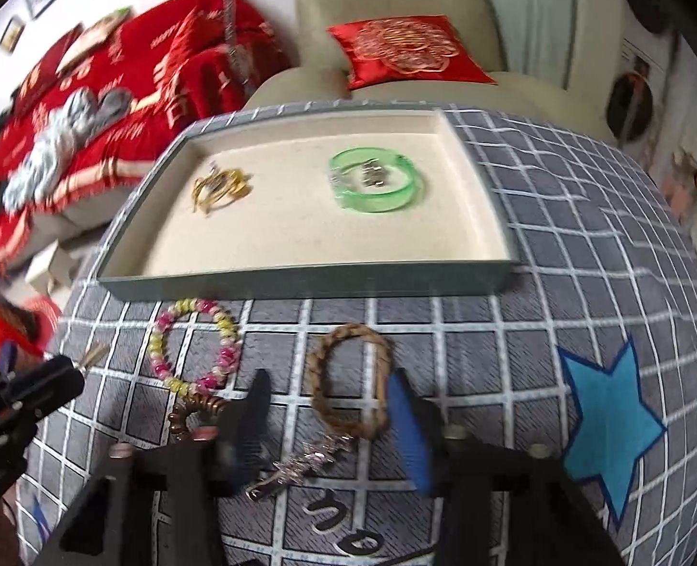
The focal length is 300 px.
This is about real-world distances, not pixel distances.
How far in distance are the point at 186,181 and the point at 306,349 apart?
244 mm

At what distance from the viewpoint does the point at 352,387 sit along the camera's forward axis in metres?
0.149

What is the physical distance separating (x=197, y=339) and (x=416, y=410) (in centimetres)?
14.7

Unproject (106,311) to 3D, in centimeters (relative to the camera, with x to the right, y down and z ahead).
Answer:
(-21.2, 2.1, 19.5)

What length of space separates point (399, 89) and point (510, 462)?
0.768 meters

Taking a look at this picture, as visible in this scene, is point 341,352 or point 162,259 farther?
point 162,259

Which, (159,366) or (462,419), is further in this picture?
(159,366)

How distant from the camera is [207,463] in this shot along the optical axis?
6.0 cm

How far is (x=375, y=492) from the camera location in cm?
11.7

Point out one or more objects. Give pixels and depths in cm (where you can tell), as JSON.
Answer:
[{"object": "silver clip", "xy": [297, 466], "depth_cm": 12.4}, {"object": "braided tan bracelet", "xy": [351, 380]}, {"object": "pink-and-yellow bead bracelet", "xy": [195, 345]}, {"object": "brown coil hair tie", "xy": [192, 409]}, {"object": "yellow cord bracelet", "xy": [221, 187]}, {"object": "grey tray", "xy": [308, 281], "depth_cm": 16.4}]

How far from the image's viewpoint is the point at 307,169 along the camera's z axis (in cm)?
25.7

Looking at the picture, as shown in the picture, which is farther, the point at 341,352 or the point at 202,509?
the point at 341,352

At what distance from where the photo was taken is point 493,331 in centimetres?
16.0

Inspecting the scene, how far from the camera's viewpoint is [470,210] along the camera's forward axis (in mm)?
211

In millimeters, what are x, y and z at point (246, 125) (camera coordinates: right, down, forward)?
(-109, -177, 281)

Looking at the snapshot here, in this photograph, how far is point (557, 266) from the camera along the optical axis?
182mm

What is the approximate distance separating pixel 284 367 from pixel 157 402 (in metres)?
0.089

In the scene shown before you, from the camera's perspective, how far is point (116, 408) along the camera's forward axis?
0.474ft
